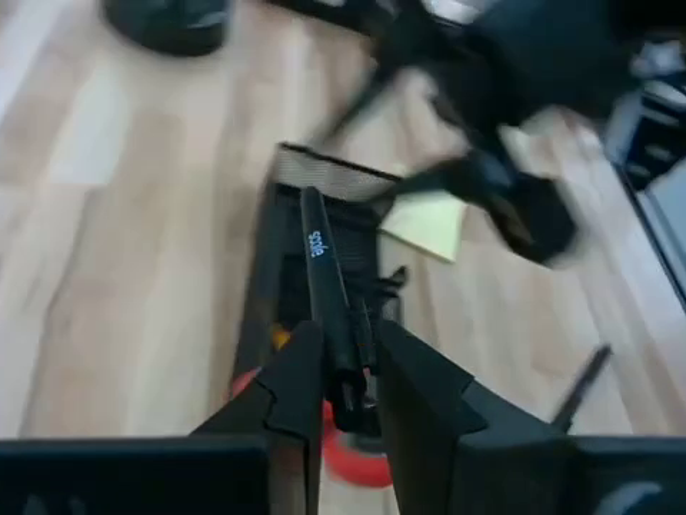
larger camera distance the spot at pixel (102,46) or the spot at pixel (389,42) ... the spot at pixel (102,46)
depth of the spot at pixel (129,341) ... 11 in
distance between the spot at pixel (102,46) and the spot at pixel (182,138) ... 5 in
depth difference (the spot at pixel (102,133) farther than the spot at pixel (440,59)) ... 5 in
